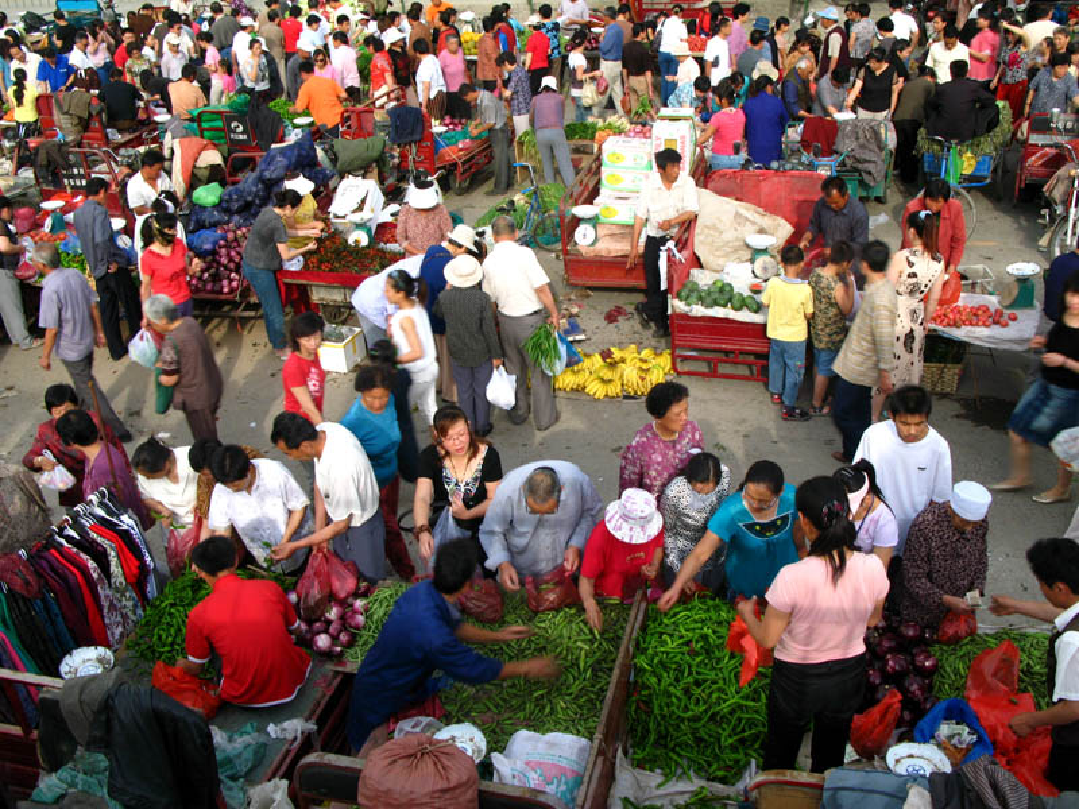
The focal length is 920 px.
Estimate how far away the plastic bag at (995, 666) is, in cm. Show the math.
Endpoints: (1005, 640), (1005, 697)
Actual span: about 28.1 cm
Span in the image = 697 - 640 = 57 px
Depth = focal length * actual span / span in the image = 920 * 28.1 / 57 = 453.5 cm
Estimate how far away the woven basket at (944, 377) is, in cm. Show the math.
Endpoints: (921, 379), (960, 379)
Actual span: about 34.9 cm
Span in the image = 960 - 921 = 39 px
Depth = focal length * actual span / span in the image = 920 * 34.9 / 39 = 823.3 cm
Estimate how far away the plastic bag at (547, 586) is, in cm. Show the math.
Endpoints: (526, 596), (576, 581)
Actual span: about 29.1 cm
Span in the image = sqrt((576 - 526)^2 + (596 - 581)^2) = 52 px
Depth = focal length * actual span / span in the image = 920 * 29.1 / 52 = 514.8 cm
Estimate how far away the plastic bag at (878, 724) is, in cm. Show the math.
Endpoints: (891, 688), (867, 759)
Actual span: about 35.9 cm
Span in the image = sqrt((891 - 867)^2 + (759 - 688)^2) = 75 px
Depth = focal length * actual span / span in the image = 920 * 35.9 / 75 = 440.4 cm
